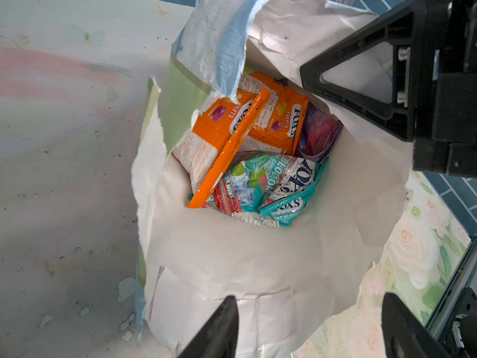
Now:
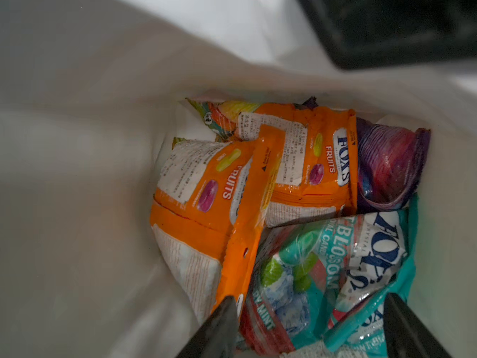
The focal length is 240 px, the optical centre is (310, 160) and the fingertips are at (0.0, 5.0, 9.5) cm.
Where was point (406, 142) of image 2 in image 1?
[329, 125]
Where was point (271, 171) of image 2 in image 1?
[258, 113]
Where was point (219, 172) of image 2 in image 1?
[228, 102]
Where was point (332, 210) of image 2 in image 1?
[279, 151]
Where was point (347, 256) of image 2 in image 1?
[282, 175]
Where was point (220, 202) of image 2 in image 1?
[226, 119]
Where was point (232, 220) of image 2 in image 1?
[231, 131]
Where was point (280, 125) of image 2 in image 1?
[268, 89]
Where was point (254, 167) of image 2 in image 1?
[252, 107]
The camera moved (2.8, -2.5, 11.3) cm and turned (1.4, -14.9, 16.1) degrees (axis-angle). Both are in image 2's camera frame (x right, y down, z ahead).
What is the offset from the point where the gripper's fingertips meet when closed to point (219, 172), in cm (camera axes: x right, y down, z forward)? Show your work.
Same point in image 1: (228, 102)
Lens distortion: small
Corrected for the turn = (228, 102) rotated by (-1.4, 14.9, -16.1) degrees = (282, 126)
Disparity in x = 282 - 219 = 63 px
Pixels from centre = 282 - 310 = -28 px
Depth = (focal length * move right - pixels from centre * move ahead) / disparity = (240 * 2.8 - (-28) * 11.3) / 63 = (672 - (-316.4)) / 63 = 988.4 / 63 = 15.7 cm
Right of the camera = (x - centre x) * depth / focal length = (219 - 310) * 15.7 / 240 = -6.0 cm
Down from the camera = (y - centre y) * depth / focal length = (172 - 160) * 15.7 / 240 = 0.8 cm
Offset = (right, down, depth) - fingertips = (-6.0, 0.8, 15.7) - (0.0, 5.0, 9.5) = (-6.0, -4.2, 6.2) cm
If I closed now, would that point be between the fingertips? no
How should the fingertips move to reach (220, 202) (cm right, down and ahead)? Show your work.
Same point in image 1: (226, 119)
Lens distortion: small
Corrected for the turn = (226, 119) rotated by (-1.4, 14.9, -16.1) degrees = (284, 142)
Disparity in x = 284 - 220 = 64 px
Pixels from centre = 284 - 310 = -26 px
Depth = (focal length * move right - pixels from centre * move ahead) / disparity = (240 * 2.8 - (-26) * 11.3) / 64 = (672 - (-293.8)) / 64 = 965.8 / 64 = 15.1 cm
Right of the camera ≈ -5.7 cm
Down from the camera ≈ 2.4 cm
Offset = (right, down, depth) - fingertips = (-5.7, 2.4, 15.1) - (0.0, 5.0, 9.5) = (-5.7, -2.6, 5.6) cm
If I closed now, would that point be between the fingertips? no
